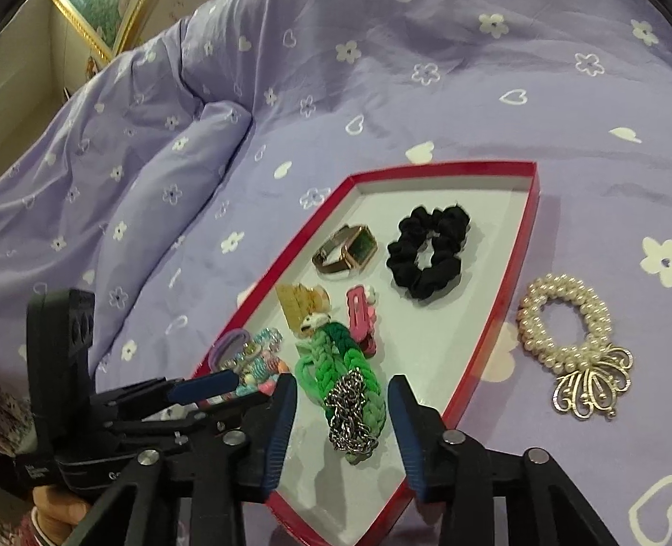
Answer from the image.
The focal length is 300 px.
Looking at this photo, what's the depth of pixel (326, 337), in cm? 18.0 centimetres.
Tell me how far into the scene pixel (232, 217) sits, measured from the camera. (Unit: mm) 474 millimetres.
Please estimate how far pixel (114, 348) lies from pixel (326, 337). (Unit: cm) 51.2 centimetres.
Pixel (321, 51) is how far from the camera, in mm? 410 millimetres.
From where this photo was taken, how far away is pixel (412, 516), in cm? 9.9 centimetres.
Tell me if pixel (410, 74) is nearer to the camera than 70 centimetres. Yes.
